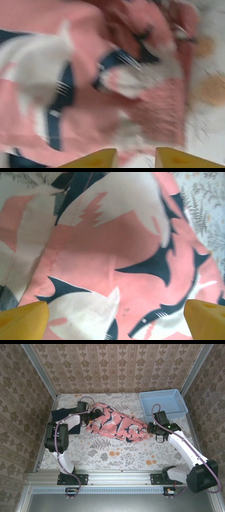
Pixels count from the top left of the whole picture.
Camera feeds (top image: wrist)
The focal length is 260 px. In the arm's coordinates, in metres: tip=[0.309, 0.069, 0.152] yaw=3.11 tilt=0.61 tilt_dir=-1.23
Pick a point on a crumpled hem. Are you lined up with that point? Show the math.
Crumpled hem: at (165, 67)
Going straight down, the gripper lands at: (164, 130)
Offset right in the image ≈ 0.001 m
Offset up in the image ≈ 0.041 m
Image right, in the arm's axes = (cos(yaw), sin(yaw)) = (cos(3.11), sin(3.11)) = (-1.000, 0.032)
Image up, in the arm's axes = (-sin(yaw), cos(yaw)) = (-0.032, -1.000)
Move = offset right × image right + offset up × image up = 0.001 × (-1.000, 0.032) + 0.041 × (-0.032, -1.000) = (-0.002, -0.041) m
Goal = tip + move = (0.309, 0.069) + (-0.002, -0.041) = (0.307, 0.028) m
Length of the move = √((-0.002)² + (-0.041)²) = 0.041 m
Lined up (within 0.02 m)? 0.041 ≥ 0.02, so no
